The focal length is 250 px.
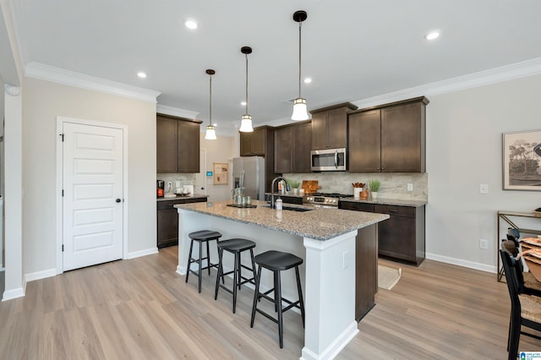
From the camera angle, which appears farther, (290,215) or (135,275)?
(135,275)

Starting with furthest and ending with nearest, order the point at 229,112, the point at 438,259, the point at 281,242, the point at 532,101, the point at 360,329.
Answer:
the point at 229,112
the point at 438,259
the point at 532,101
the point at 281,242
the point at 360,329

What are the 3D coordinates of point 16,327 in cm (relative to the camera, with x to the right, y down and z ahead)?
(-217, 126, 214)

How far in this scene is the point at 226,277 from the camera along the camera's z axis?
3.20m

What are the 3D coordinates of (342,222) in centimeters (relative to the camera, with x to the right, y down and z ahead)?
(59, 35, 205)

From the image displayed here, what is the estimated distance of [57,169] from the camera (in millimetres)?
3287

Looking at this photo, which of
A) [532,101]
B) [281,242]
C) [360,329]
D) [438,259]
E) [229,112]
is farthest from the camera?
[229,112]

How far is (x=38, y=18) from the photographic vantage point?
2.18 metres

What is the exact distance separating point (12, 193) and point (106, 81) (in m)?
1.82

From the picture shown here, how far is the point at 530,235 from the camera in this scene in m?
3.12

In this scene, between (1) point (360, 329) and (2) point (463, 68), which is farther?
(2) point (463, 68)

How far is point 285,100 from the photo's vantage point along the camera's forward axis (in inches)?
178

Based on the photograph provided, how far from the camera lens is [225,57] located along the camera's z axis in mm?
2904

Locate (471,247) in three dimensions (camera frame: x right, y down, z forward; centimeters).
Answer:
(279, 94, 349)

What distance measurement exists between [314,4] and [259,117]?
387 cm

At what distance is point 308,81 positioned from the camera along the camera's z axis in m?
3.61

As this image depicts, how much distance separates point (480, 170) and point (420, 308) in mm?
2195

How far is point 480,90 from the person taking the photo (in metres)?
3.40

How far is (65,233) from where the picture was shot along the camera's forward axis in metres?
3.36

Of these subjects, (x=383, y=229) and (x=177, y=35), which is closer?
(x=177, y=35)

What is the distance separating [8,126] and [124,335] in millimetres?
2476

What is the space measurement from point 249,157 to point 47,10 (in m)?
4.22

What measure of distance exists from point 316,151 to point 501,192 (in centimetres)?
275
